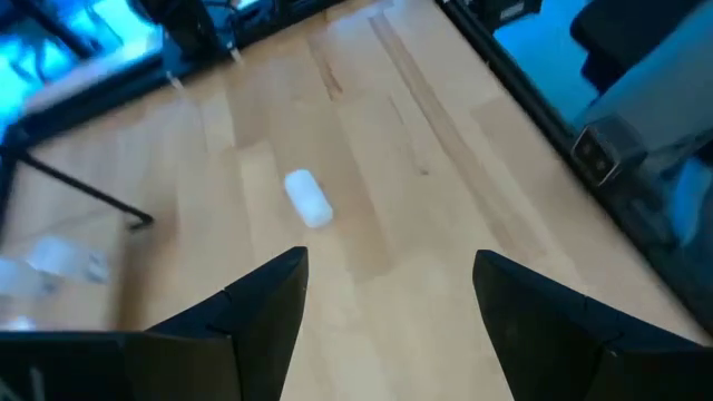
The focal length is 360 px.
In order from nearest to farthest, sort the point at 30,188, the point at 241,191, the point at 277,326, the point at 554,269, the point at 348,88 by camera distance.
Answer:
the point at 277,326 < the point at 554,269 < the point at 241,191 < the point at 348,88 < the point at 30,188

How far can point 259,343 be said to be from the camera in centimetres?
6.7

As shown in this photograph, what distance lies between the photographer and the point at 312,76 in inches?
19.99

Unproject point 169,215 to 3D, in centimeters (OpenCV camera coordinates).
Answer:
(-24.4, 1.5, 46.2)

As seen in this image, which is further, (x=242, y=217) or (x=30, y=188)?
(x=30, y=188)

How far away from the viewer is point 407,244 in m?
0.36

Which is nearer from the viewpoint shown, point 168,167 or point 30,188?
point 168,167

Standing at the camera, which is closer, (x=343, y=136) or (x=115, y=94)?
(x=343, y=136)

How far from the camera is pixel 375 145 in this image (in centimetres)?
42.5

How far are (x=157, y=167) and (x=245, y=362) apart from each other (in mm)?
528

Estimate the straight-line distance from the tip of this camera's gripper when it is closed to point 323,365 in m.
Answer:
0.26

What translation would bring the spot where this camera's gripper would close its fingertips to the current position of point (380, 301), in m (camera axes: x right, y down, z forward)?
(0.009, 0.073, 0.231)

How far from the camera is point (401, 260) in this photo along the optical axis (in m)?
0.35

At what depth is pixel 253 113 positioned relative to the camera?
50.7cm

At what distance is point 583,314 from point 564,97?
0.39 m

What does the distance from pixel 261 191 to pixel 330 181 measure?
0.293 ft

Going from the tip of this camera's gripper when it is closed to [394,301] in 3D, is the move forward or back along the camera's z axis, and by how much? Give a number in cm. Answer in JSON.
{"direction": "forward", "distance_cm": 22.8}

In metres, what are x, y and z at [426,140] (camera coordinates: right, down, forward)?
(0.075, -0.071, 0.408)

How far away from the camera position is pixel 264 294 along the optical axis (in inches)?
2.90

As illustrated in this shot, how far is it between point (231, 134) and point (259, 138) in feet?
0.16

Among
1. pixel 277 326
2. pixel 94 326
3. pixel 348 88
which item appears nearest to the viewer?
pixel 277 326

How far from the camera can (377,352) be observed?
32.1 cm

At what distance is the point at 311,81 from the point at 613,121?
0.36 metres

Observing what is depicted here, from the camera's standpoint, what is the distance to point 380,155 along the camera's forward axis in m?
0.42

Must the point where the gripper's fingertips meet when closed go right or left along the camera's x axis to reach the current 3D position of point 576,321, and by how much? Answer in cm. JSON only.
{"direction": "right", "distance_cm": 2.8}

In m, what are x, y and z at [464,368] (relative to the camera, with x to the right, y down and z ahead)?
(0.087, 0.136, 0.298)

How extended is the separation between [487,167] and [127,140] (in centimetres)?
53.0
